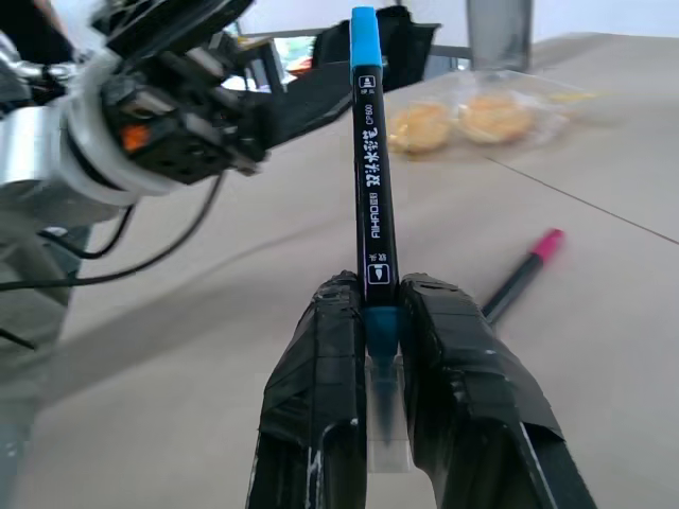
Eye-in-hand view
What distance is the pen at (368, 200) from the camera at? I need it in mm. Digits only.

101

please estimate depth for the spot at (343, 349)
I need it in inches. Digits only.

2.6

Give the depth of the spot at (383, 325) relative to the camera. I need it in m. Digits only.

0.088

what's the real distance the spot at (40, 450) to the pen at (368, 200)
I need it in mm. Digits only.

237

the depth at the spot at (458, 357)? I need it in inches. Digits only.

2.4

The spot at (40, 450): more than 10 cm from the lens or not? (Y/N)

Y

